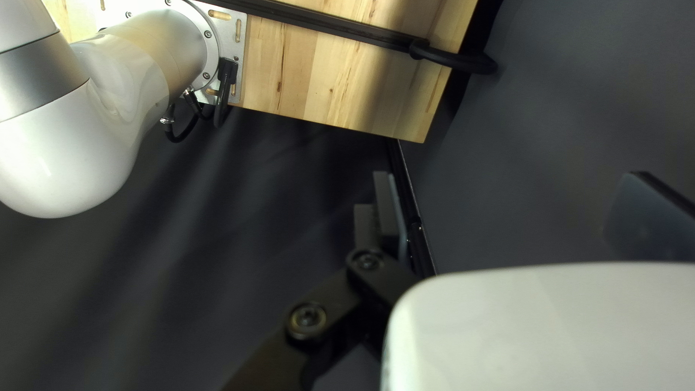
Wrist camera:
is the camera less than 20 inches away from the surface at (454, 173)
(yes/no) No.
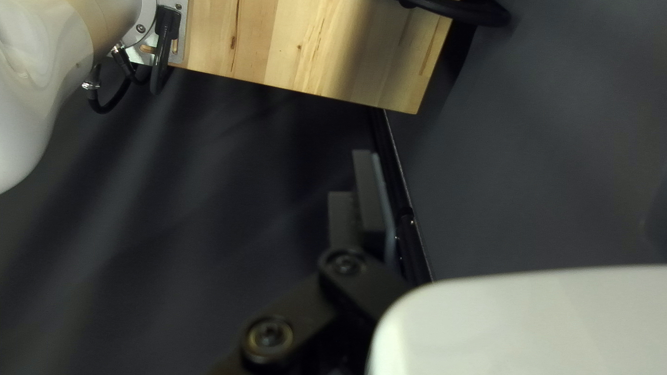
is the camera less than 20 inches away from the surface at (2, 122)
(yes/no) Yes.
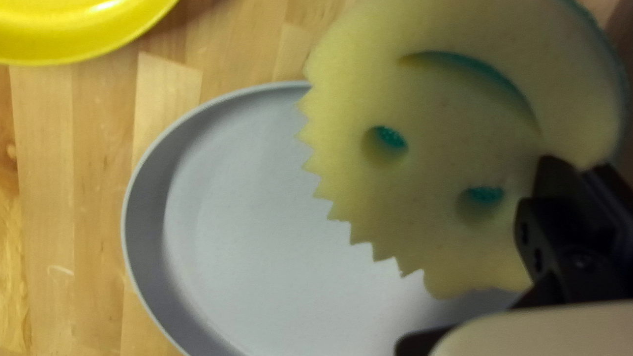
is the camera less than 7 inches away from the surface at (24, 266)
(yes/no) No.
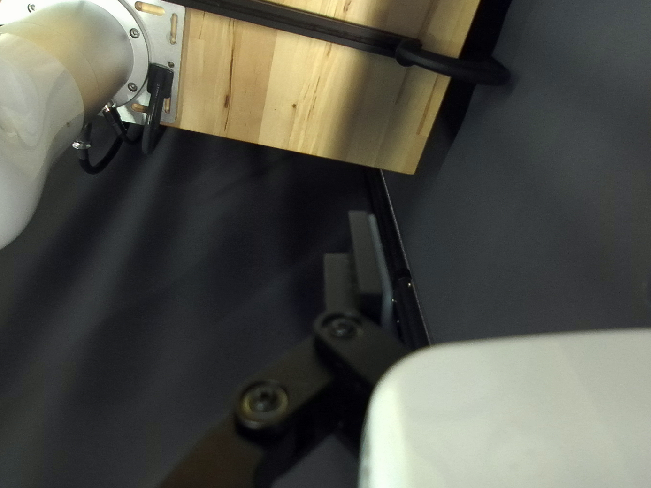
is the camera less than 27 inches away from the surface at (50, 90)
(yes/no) Yes.
